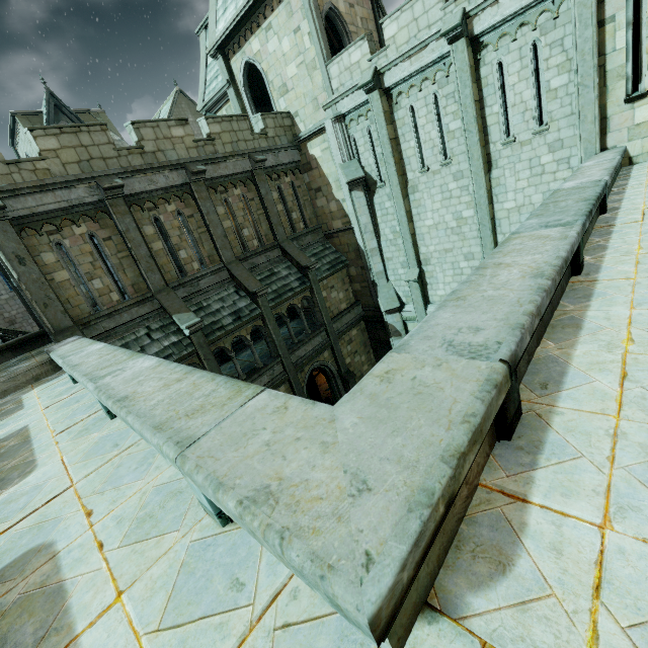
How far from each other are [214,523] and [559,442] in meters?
2.35

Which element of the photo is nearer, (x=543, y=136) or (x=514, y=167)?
(x=543, y=136)

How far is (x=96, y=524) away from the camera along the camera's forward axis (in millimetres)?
2674

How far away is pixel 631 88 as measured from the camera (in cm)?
907

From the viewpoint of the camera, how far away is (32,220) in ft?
32.1

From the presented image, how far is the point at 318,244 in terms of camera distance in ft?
58.4

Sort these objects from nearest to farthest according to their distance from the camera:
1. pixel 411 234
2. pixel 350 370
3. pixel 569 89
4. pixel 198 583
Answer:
pixel 198 583
pixel 569 89
pixel 411 234
pixel 350 370

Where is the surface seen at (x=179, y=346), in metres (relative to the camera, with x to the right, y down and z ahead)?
(-5.26, 0.83, 11.80)

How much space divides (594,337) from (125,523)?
4244 millimetres

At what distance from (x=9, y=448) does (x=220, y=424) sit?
4729 millimetres

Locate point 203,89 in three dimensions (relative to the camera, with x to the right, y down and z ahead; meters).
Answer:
(-7.34, -14.22, 19.66)

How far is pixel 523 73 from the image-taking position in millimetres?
10305

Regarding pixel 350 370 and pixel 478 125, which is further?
pixel 350 370

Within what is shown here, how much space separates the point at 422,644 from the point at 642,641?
0.79 meters

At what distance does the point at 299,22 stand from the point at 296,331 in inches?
585

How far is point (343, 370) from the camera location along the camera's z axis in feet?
58.1

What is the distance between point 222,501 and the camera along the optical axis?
1692 mm

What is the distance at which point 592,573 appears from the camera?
141cm

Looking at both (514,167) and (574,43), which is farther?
(514,167)

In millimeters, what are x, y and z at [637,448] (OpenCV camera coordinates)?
(1763, 698, 1823)

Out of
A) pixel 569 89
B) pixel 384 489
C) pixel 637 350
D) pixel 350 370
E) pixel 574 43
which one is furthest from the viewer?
pixel 350 370

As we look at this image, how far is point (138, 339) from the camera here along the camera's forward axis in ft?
37.5

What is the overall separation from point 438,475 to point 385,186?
51.0 feet
